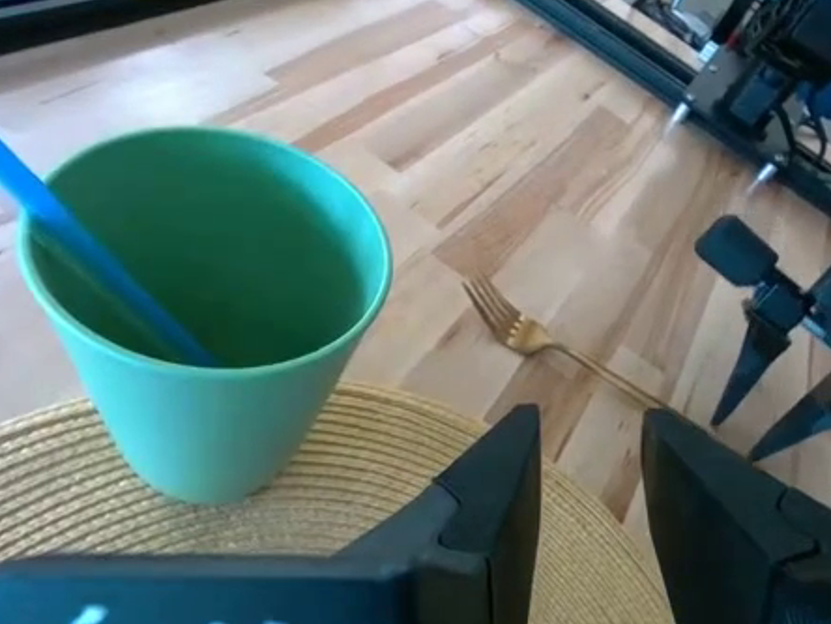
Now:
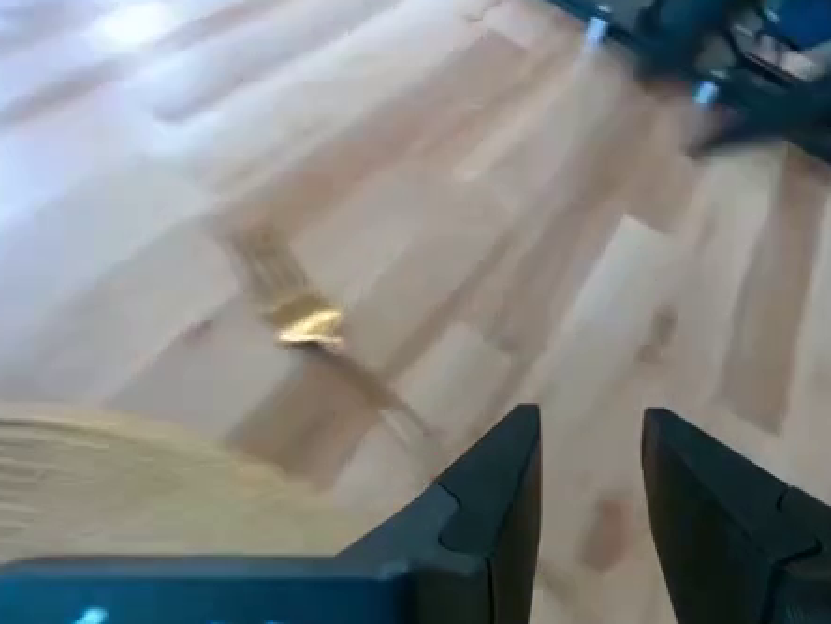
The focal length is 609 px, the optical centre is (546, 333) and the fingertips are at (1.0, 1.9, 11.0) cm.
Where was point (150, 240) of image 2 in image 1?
[403, 263]
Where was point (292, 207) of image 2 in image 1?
[492, 244]
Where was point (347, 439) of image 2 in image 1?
[569, 419]
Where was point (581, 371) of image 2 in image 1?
[709, 388]
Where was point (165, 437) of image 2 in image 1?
[445, 412]
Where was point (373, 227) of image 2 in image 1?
[550, 265]
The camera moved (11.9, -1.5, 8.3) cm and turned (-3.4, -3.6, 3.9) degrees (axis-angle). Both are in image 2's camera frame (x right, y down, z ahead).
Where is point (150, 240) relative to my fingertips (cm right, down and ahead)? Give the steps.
Match in image 1: (403, 263)
Lens distortion: small
With the camera's turn undone = (403, 263) rotated by (3.4, 3.6, -3.9) degrees = (436, 236)
Parallax in x = 436 - 150 = 286 px
Pixels from centre = 436 - 546 = -110 px
Depth = (focal length * move right - pixels from centre * move ahead) / parallax = (609 * 11.9 - (-110) * 8.3) / 286 = (7247.1 - (-913)) / 286 = 8160.1 / 286 = 28.5 cm
Right of the camera ≈ -18.8 cm
Down from the camera ≈ -4.4 cm
Offset = (right, down, depth) - fingertips = (-18.8, -4.4, 28.5) - (1.0, 1.9, 11.0) = (-19.8, -6.3, 17.5) cm
Is that point where the fingertips would close? no
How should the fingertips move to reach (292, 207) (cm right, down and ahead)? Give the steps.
Match in image 1: (492, 244)
Lens distortion: small
With the camera's turn undone = (492, 244) rotated by (3.4, 3.6, -3.9) degrees = (523, 210)
Parallax in x = 523 - 292 = 231 px
Pixels from centre = 523 - 546 = -23 px
Depth = (focal length * move right - pixels from centre * move ahead) / parallax = (609 * 11.9 - (-23) * 8.3) / 231 = (7247.1 - (-190.9)) / 231 = 7438 / 231 = 32.2 cm
Right of the camera = (x - centre x) * depth / focal length = (292 - 546) * 32.2 / 609 = -13.4 cm
Down from the camera = (y - centre y) * depth / focal length = (207 - 333) * 32.2 / 609 = -6.7 cm
Offset = (right, down, depth) - fingertips = (-13.4, -6.7, 32.2) - (1.0, 1.9, 11.0) = (-14.4, -8.6, 21.2) cm
Is that point where the fingertips would close? no
